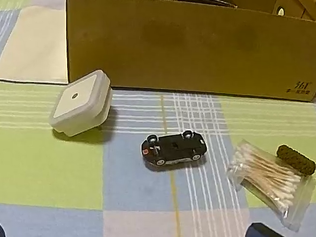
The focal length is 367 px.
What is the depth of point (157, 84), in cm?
43.8
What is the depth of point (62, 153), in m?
0.374
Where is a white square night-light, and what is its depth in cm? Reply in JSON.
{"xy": [81, 108], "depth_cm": 35.3}
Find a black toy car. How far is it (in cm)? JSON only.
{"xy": [174, 148], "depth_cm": 36.7}
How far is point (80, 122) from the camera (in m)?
0.361
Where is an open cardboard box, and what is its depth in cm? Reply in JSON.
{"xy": [199, 57], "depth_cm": 40.6}
